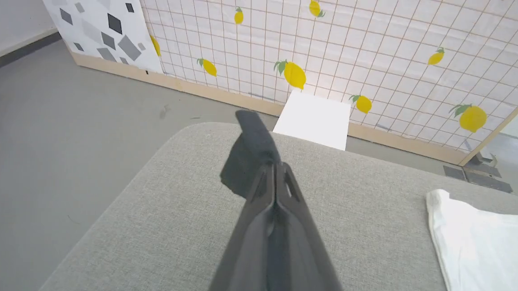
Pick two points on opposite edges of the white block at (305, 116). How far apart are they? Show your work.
Actual size ≈ 22.1 cm
Opposite edges: (282, 110), (348, 127)
Size in pixels = √((348 − 282)² + (127 − 110)²) = 68 px
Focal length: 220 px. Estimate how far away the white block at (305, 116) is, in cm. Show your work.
Depth = focal length × actual size ÷ size in pixels = 220 × 22.1 ÷ 68 = 71.5 cm
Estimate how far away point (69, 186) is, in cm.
70.8
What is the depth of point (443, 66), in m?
0.615
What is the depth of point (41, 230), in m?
0.613
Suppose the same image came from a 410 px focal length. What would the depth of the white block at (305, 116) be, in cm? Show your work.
Depth = focal length × actual size ÷ size in pixels = 410 × 22.1 ÷ 68 = 133.2 cm
